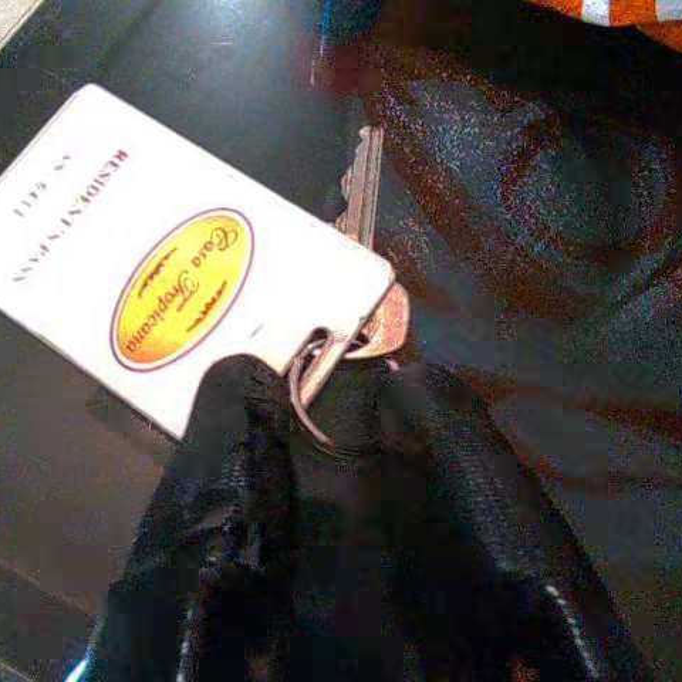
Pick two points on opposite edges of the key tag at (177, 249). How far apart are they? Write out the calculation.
Actual size ~ 5.3 cm
Opposite edges: (88, 372), (235, 170)
Size in pixels = sqrt((235 - 88)**2 + (372 - 170)**2) = 250 px
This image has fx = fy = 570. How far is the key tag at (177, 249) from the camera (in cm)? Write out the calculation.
Depth = focal length * actual size / size in pixels = 570 * 5.3 / 250 = 12.1 cm
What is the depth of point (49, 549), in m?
0.103
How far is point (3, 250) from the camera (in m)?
0.121
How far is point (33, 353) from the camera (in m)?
0.122
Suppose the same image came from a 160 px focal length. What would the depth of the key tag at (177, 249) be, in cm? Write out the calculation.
Depth = focal length * actual size / size in pixels = 160 * 5.3 / 250 = 3.4 cm
